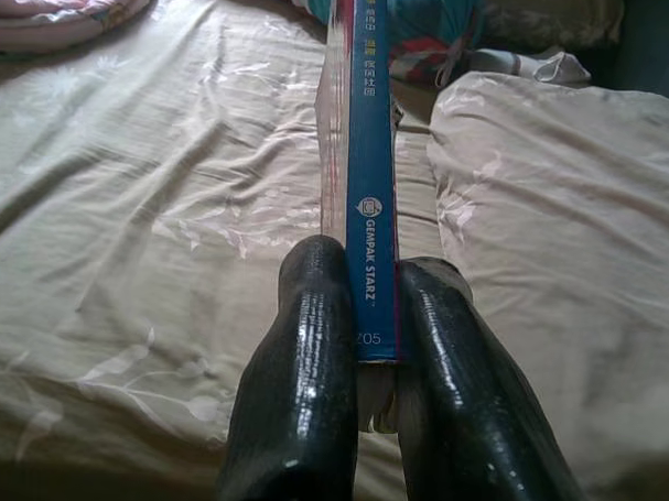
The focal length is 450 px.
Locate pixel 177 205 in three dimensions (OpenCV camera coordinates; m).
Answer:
(-0.192, -0.055, 0.542)

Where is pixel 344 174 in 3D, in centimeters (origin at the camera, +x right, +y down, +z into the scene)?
(0.2, -1.7, 10.1)

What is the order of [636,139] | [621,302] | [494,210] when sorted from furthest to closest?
[636,139] → [494,210] → [621,302]

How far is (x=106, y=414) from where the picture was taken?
37.3 cm

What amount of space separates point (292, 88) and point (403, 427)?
76.2 cm

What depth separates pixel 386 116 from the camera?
10.6 centimetres

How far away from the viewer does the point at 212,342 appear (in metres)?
0.422

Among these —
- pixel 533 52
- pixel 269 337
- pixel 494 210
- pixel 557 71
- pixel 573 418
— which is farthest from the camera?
pixel 533 52

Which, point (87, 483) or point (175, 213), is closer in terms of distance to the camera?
point (87, 483)

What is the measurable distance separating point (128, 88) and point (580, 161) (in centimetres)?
65.9

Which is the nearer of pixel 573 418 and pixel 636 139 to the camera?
pixel 573 418

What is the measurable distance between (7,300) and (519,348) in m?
0.468

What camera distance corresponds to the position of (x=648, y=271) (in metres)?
0.404

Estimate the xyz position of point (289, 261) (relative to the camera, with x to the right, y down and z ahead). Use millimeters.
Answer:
(-10, 2, 97)

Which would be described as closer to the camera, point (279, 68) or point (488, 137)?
point (488, 137)

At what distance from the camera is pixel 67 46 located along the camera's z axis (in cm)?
74.5

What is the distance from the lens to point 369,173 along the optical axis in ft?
0.320

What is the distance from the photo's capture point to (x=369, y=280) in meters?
0.083

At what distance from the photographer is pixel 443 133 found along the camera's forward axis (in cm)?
63.7

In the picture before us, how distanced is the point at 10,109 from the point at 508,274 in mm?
690

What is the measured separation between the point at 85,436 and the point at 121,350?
0.244 feet

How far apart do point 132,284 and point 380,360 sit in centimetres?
43.5

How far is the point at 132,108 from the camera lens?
26.09 inches
